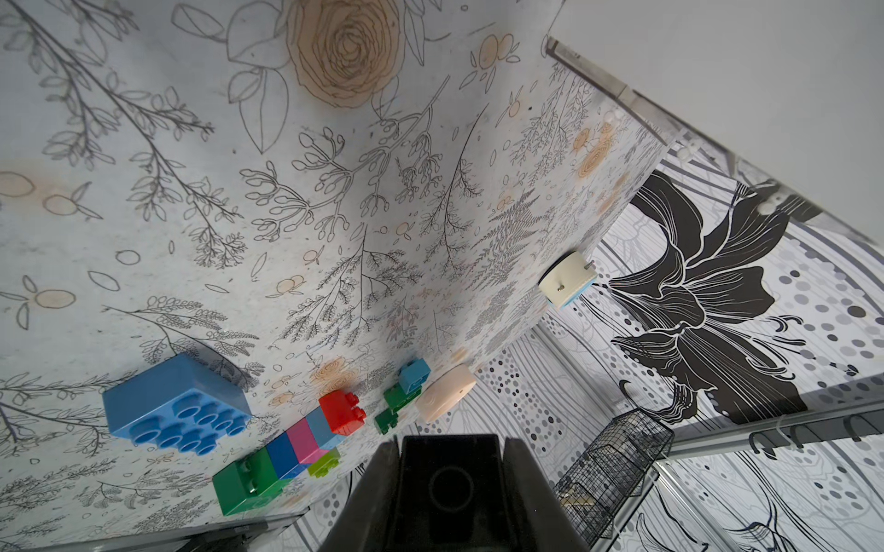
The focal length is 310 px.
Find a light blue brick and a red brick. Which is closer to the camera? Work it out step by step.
Light blue brick: pixel (415, 375), depth ~ 37.5 cm
Red brick: pixel (342, 412), depth ~ 28.8 cm
Comparison: 28.8 < 37.5
Answer: red brick
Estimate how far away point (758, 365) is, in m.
0.530
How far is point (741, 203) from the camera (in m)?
0.448
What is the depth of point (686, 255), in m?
0.542
